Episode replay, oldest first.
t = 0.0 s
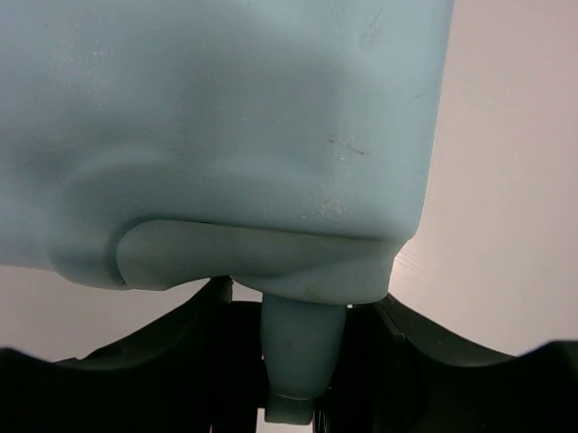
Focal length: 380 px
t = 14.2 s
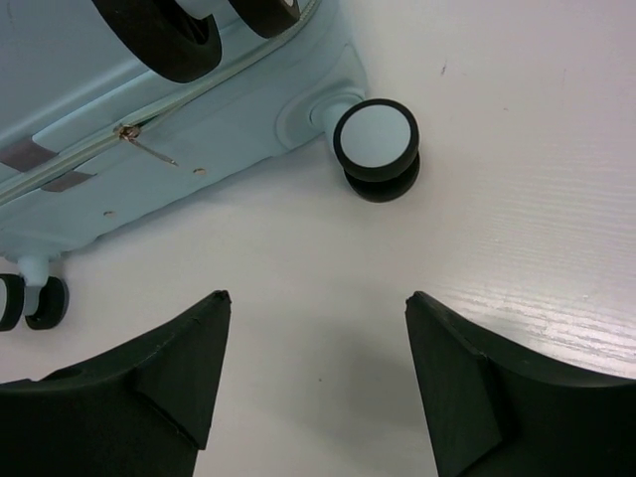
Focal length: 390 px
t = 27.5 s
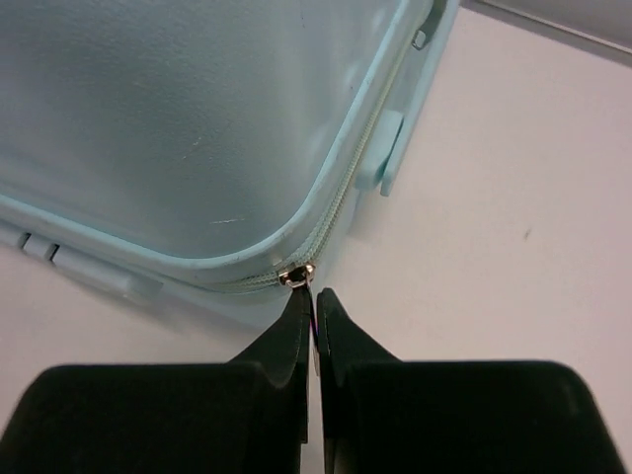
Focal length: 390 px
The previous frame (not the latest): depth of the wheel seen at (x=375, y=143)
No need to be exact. It's about 24cm away.
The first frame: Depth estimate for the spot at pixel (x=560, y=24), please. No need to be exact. 35cm, roughly.
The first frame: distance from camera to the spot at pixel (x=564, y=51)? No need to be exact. It's 35cm away.
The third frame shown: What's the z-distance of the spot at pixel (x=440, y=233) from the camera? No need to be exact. I'd estimate 28cm.
